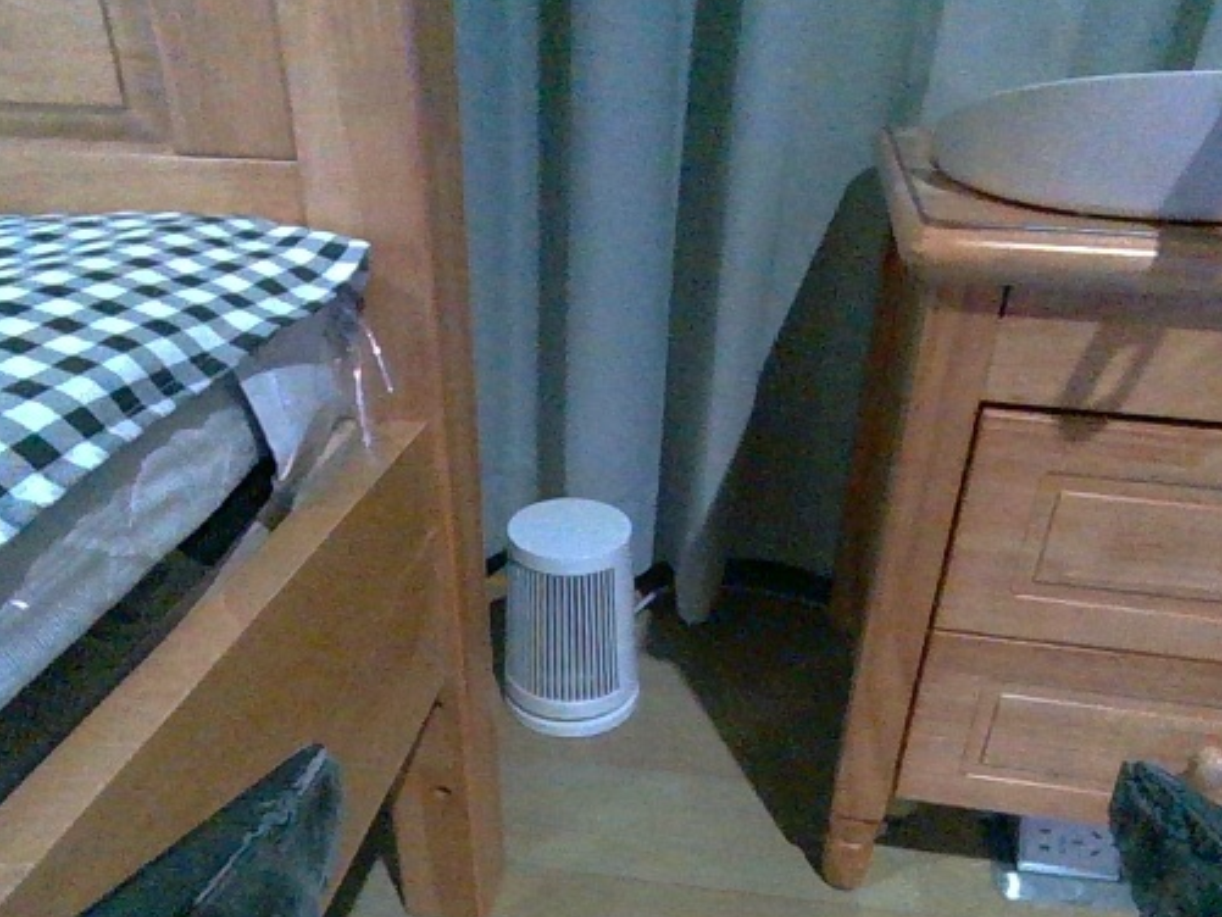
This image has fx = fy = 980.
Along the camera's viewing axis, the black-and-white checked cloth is 11.7 inches out.
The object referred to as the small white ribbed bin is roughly 8.8 inches long.
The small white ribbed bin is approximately 4.5 inches in width.
